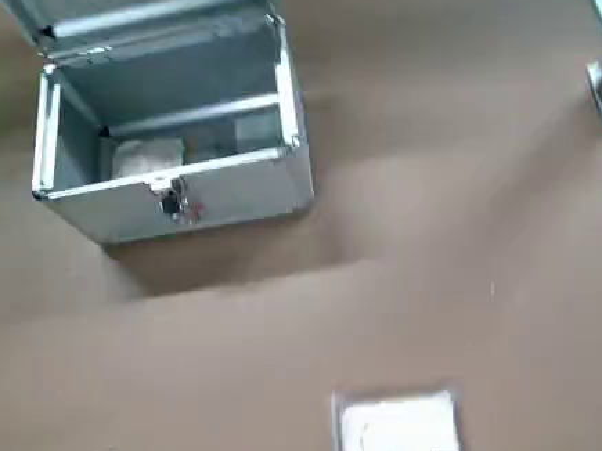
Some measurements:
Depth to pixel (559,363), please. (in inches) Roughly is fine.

Roughly 18 inches

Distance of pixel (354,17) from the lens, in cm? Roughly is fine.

Roughly 68 centimetres

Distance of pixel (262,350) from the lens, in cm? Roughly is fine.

Roughly 52 centimetres

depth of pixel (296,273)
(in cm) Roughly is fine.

Roughly 55 centimetres

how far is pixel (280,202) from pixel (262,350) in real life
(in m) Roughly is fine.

Roughly 0.15 metres

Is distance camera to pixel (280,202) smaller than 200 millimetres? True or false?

False

